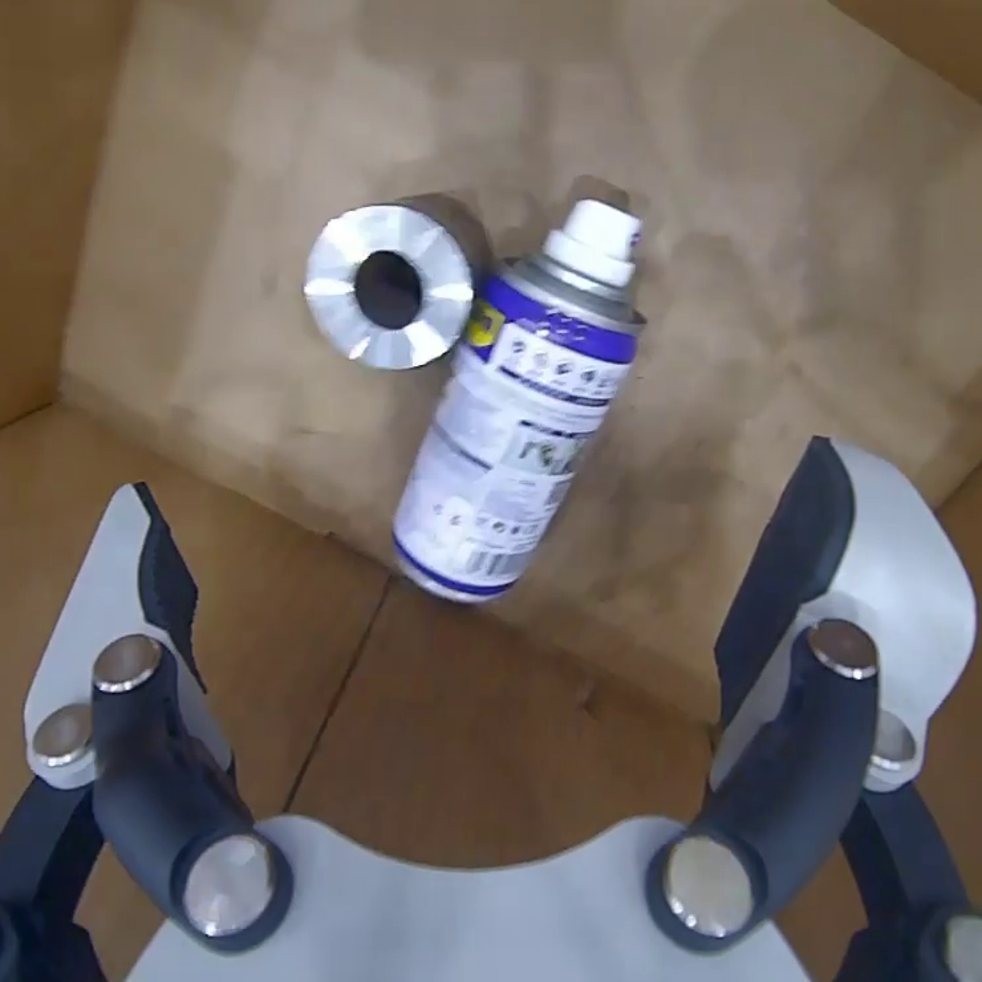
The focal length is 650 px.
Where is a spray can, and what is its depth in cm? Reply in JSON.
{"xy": [546, 353], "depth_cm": 16.7}
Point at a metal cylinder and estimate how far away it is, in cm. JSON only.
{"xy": [392, 275], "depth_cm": 17.4}
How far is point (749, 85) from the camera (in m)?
0.17
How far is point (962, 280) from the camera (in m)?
0.19
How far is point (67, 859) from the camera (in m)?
0.07
